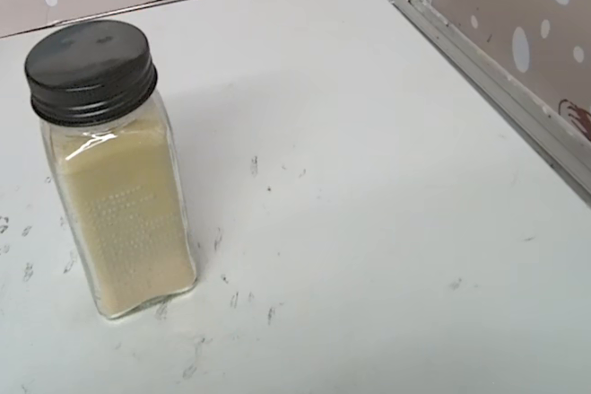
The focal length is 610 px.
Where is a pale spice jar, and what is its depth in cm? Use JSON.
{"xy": [99, 109], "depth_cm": 19.6}
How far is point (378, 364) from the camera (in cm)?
22.7
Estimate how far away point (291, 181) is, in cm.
30.4
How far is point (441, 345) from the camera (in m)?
0.231
